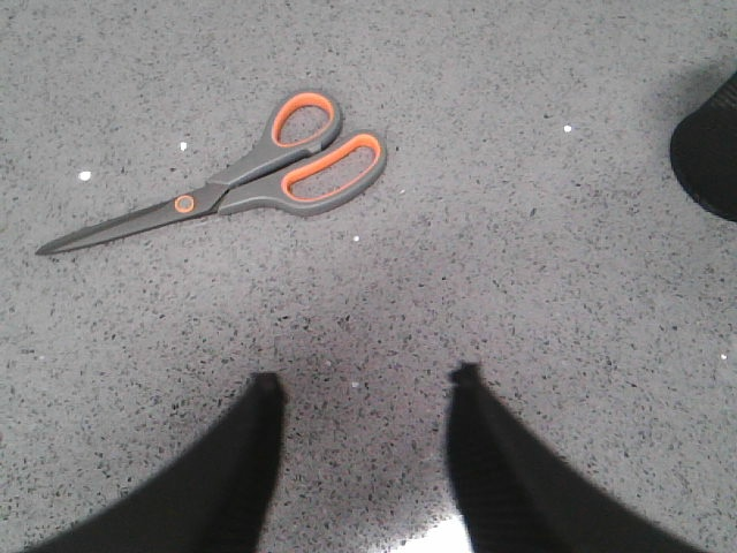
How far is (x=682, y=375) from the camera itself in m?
0.313

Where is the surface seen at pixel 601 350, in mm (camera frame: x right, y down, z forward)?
(128, 53, 314)

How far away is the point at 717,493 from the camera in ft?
0.963

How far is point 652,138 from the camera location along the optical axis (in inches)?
14.36

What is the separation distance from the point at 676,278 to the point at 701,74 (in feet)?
0.499

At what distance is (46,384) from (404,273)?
0.193 metres

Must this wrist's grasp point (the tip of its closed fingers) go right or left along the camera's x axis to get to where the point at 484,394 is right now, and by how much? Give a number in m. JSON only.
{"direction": "right", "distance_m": 0.021}

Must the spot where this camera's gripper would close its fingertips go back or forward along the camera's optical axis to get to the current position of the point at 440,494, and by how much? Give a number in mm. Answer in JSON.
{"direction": "forward", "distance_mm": 167}

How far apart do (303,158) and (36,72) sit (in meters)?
0.173

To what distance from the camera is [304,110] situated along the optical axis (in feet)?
1.169

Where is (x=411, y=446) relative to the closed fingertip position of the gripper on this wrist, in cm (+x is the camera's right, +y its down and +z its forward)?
(2.2, 6.5, 17.4)

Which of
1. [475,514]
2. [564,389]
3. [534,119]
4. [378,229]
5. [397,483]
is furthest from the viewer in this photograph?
[534,119]

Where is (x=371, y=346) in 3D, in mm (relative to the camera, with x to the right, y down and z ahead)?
(1, 50, 306)

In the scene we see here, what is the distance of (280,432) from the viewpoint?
109 mm

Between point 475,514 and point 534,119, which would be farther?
point 534,119

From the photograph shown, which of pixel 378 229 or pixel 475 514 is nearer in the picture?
pixel 475 514

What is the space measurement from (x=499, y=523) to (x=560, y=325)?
0.252 metres

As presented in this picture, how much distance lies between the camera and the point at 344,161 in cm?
34.6

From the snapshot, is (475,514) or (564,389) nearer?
(475,514)

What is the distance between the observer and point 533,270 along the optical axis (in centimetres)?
32.8

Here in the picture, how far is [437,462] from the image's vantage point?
0.288 m

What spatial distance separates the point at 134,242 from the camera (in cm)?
31.8

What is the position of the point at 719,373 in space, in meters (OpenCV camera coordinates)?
(0.192, 0.066, 0.315)

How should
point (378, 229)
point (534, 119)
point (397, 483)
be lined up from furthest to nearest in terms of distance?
point (534, 119)
point (378, 229)
point (397, 483)

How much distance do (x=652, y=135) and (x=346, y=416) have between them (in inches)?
10.24

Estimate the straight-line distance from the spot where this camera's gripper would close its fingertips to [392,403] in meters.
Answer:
0.186

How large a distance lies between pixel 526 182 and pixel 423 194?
2.55 inches
